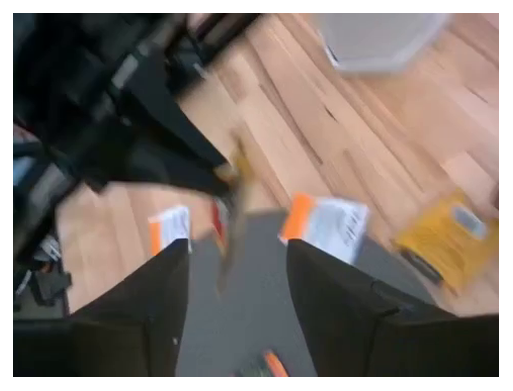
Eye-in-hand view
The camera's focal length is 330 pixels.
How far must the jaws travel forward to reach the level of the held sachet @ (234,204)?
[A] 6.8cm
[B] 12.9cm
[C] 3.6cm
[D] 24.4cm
[A] 6.8cm

